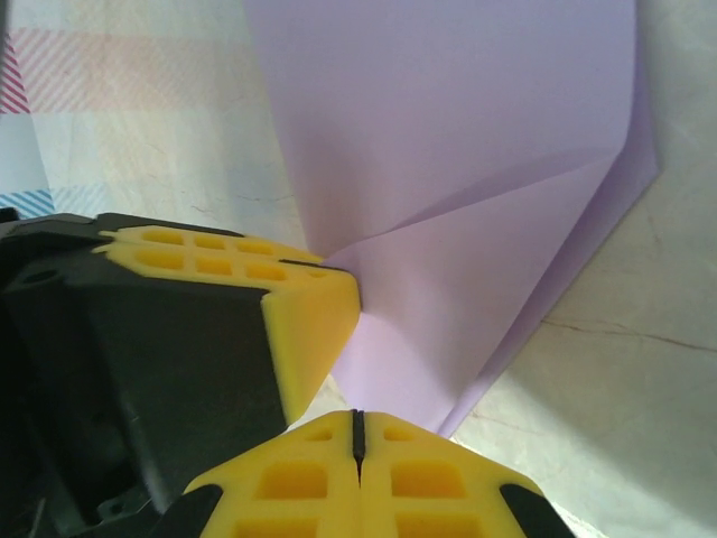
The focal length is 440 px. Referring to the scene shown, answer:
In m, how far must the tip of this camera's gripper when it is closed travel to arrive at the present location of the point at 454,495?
0.029

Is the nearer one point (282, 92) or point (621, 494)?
point (621, 494)

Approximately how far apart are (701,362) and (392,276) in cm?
6.7

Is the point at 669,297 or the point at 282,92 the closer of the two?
the point at 669,297

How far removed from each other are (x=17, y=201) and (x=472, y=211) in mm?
582

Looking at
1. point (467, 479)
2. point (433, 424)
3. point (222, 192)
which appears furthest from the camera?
point (222, 192)

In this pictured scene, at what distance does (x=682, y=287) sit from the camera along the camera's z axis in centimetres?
7.0

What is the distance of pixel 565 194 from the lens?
0.261ft

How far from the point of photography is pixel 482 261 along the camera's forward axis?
96mm

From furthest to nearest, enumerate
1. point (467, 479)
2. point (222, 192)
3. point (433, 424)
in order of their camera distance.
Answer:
point (222, 192), point (433, 424), point (467, 479)

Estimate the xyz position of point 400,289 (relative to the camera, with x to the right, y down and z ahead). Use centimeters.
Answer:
(1.3, 0.5, 11.7)

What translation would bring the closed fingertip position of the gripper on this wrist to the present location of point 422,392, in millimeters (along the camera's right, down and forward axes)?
(18, -1, 28)

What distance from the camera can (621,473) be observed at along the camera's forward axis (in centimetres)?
8.5

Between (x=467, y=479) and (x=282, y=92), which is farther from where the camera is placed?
(x=282, y=92)

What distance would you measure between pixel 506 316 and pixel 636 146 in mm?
41

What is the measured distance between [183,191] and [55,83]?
0.229 metres

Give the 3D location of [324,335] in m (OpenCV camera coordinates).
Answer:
(-0.007, 0.016, 0.111)

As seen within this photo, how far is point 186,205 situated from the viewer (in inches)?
8.23

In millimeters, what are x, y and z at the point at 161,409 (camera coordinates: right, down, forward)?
(-40, 29, 91)

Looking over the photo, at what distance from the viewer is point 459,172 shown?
94 mm

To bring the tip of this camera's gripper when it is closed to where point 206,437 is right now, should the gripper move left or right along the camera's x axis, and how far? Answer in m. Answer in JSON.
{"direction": "left", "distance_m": 0.034}

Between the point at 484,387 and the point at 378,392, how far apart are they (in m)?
0.040

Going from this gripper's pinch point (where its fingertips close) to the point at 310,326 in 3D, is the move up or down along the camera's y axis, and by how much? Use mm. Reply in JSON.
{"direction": "up", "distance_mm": 22}

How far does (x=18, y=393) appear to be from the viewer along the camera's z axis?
8.3 cm

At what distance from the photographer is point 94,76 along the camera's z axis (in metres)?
0.264

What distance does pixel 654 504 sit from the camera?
0.268 ft

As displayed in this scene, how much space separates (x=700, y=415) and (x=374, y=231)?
7.8 centimetres
